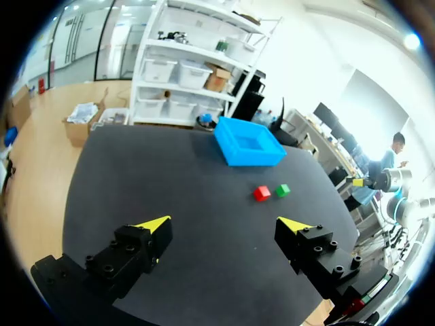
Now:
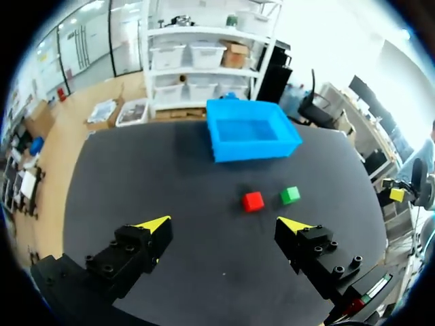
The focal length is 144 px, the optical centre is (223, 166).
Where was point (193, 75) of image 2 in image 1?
[174, 92]
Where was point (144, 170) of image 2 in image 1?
[170, 167]
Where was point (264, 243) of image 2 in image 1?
[273, 223]
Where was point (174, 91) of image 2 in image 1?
[156, 105]
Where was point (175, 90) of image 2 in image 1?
[157, 105]
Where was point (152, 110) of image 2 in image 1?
[131, 121]
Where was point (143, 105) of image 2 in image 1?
[123, 115]
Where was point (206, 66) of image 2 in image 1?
[191, 85]
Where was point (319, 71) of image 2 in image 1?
[288, 98]
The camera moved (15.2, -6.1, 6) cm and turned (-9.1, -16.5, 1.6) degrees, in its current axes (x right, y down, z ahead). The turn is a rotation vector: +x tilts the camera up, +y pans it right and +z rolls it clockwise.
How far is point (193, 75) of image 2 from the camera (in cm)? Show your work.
Same point in image 1: (174, 92)
Lens distortion: too large to triangulate
Estimated depth ≈ 131.4 cm
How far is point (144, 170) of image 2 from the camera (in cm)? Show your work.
Same point in image 1: (170, 167)
Lens distortion: too large to triangulate
Estimated depth ≈ 29.3 cm
